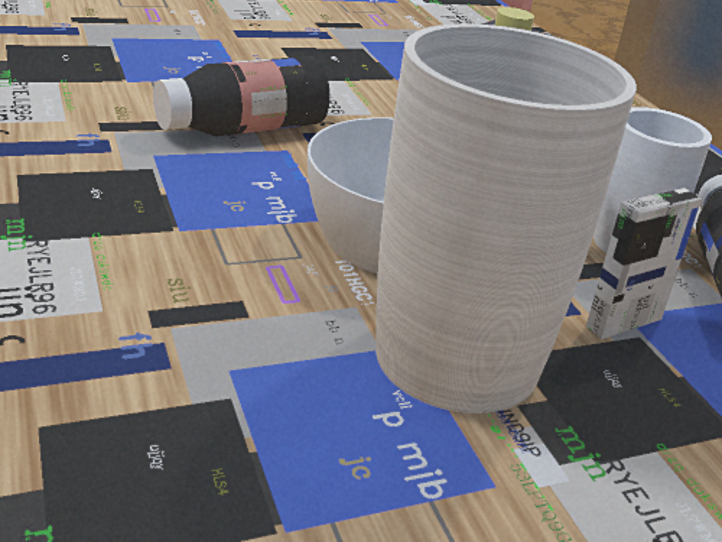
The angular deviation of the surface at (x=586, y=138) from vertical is 0°.
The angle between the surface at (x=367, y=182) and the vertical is 23°.
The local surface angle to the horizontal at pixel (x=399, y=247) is 87°.
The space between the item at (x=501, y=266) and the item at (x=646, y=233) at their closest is 3 centimeters.
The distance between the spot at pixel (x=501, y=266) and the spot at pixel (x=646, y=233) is 11 centimeters.
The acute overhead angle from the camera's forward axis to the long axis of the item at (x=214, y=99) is 54°.
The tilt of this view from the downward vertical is 58°.
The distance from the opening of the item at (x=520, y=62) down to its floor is 14 centimeters.
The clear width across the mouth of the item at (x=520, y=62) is 8 centimeters.
